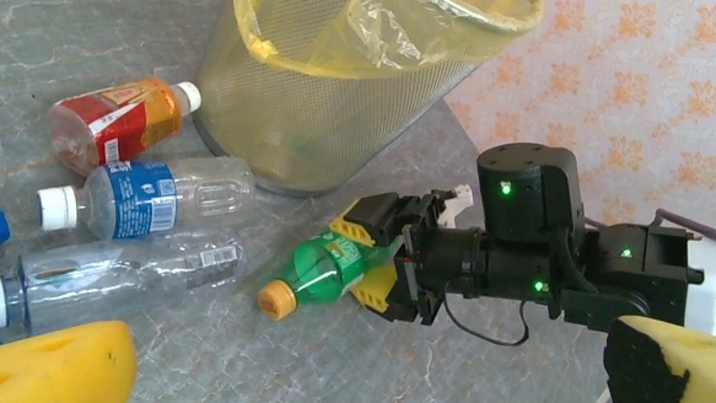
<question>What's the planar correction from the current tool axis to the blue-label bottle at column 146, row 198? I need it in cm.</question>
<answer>Left by 16.6cm; down by 11.0cm.</answer>
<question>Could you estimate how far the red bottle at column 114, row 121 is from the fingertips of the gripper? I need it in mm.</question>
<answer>359mm.</answer>
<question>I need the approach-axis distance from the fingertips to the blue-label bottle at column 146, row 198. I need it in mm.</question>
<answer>245mm.</answer>
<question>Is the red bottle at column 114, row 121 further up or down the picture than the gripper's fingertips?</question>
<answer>Up.</answer>
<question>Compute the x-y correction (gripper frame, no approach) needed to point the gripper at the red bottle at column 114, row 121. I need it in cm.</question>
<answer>Left by 20.2cm; down by 6.4cm.</answer>
